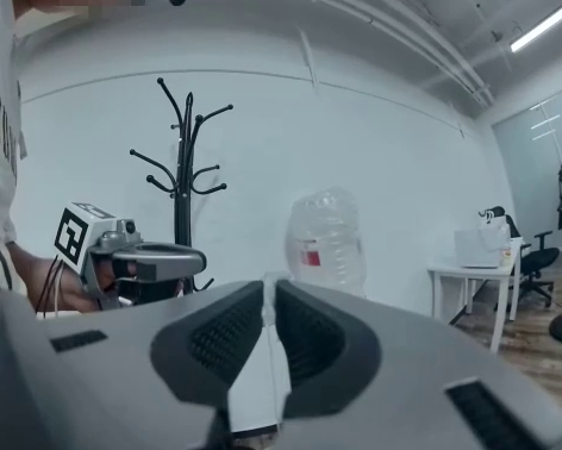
Operator: Guess how far the coat rack at [188, 164] is from the lens.
Robot: 50.8 cm.
Operator: Tell me how far it is between pixel [264, 126] and the coat rack at [188, 164].
Robot: 53.1 cm.
Operator: What is the depth value of pixel [382, 125]?
Robot: 114.1 cm.
Operator: Find the distance between pixel [328, 69] and the camera.
Robot: 103.3 cm.
Operator: Work out how far pixel [264, 126] is from the camera's viewpoint.
Robot: 86.0 cm.
